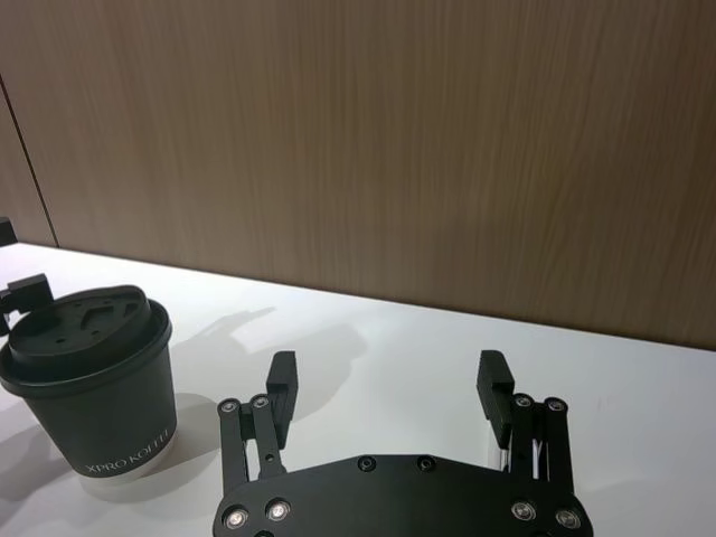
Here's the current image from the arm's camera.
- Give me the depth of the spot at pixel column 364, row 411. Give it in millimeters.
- That's 328 millimeters.
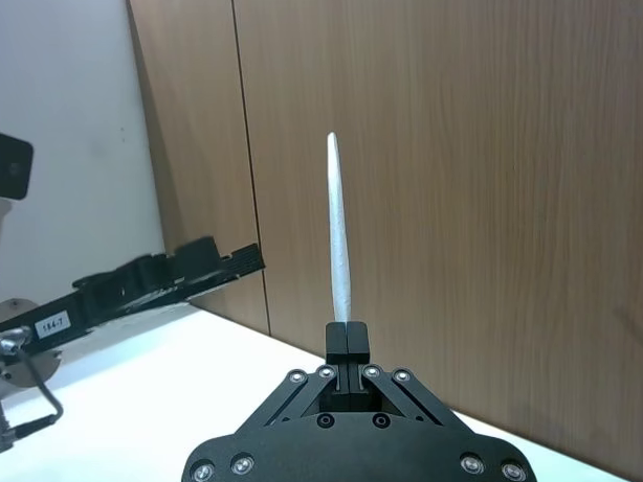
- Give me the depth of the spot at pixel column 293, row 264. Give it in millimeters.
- That's 625 millimeters.
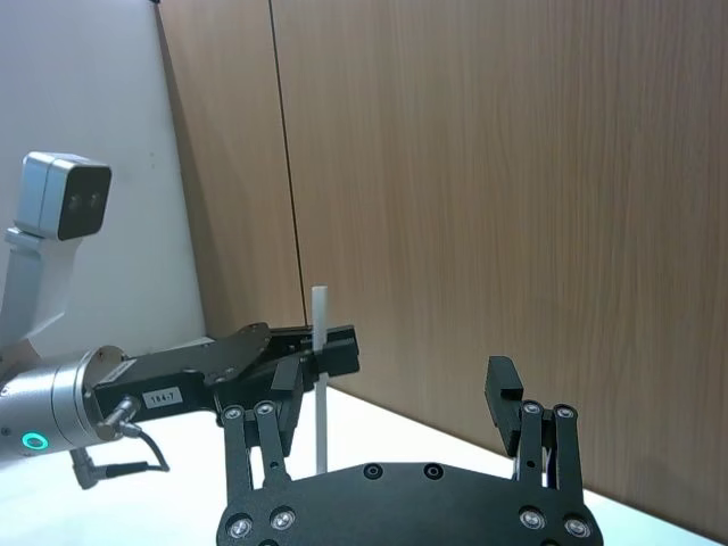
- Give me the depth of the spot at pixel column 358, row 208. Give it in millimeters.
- That's 558 millimeters.
